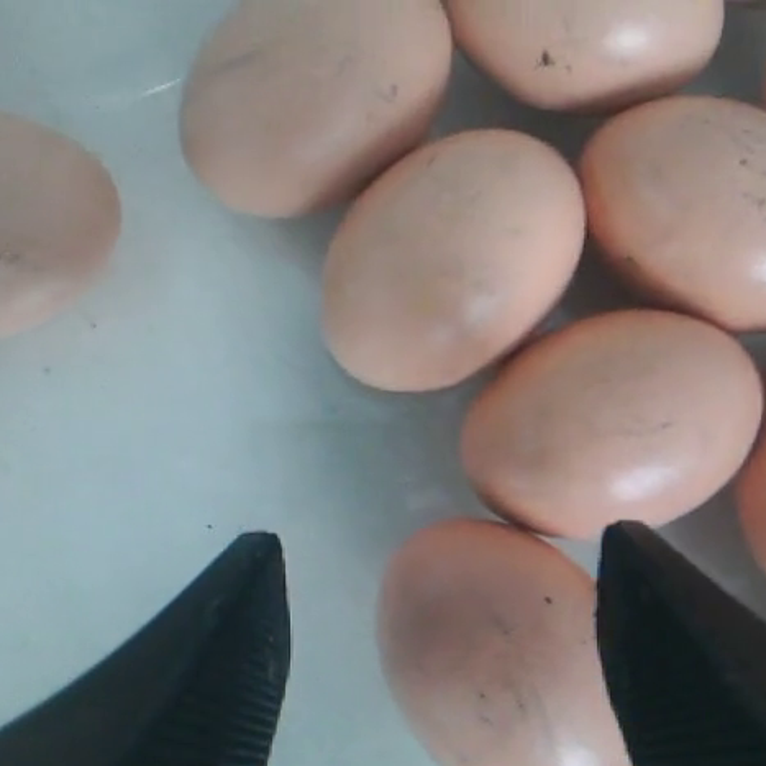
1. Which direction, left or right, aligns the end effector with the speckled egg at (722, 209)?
right
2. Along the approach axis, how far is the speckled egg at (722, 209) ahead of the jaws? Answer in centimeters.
4.4 centimeters
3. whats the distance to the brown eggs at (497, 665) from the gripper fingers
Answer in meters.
0.022 meters
